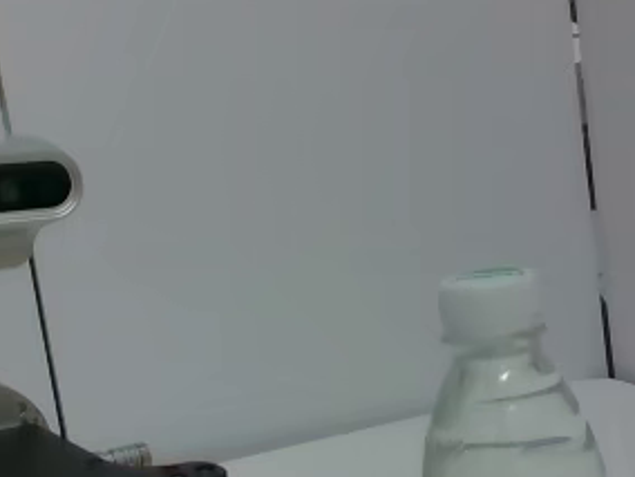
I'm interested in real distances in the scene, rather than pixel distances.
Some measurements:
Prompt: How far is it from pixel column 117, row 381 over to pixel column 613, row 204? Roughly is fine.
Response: 15 inches

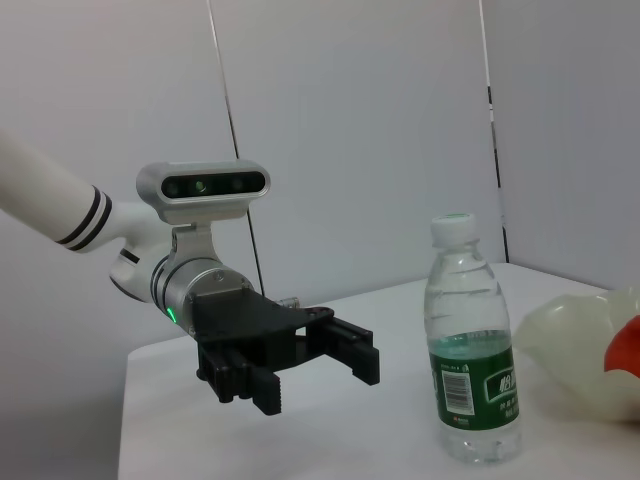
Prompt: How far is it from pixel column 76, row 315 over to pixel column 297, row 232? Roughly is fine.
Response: 13 inches

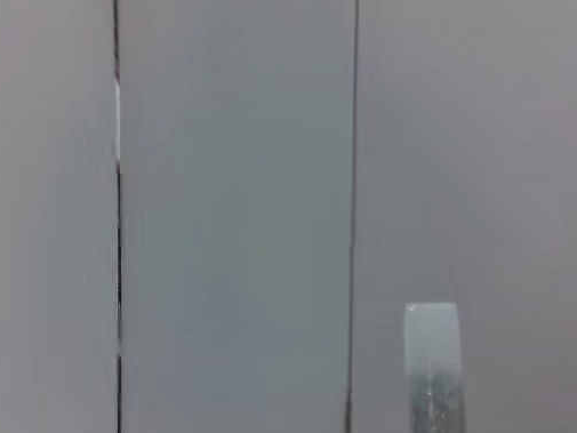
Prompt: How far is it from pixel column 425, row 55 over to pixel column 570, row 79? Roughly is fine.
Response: 4 inches

